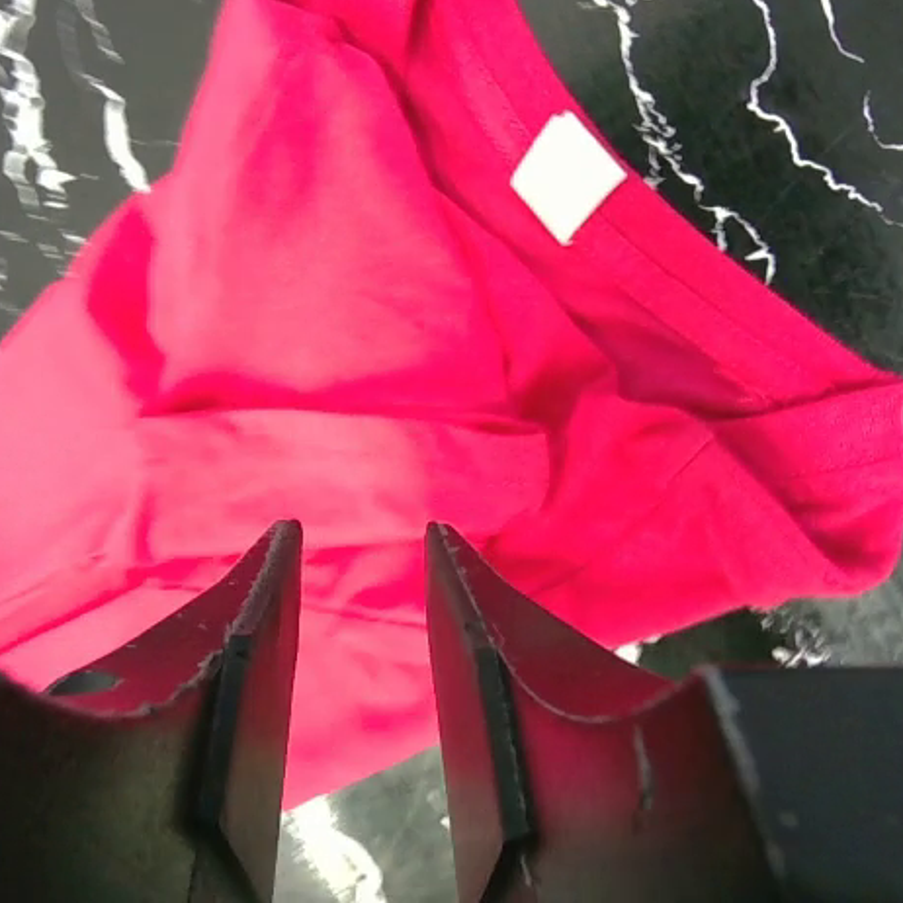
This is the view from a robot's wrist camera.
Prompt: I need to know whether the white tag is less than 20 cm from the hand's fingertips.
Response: yep

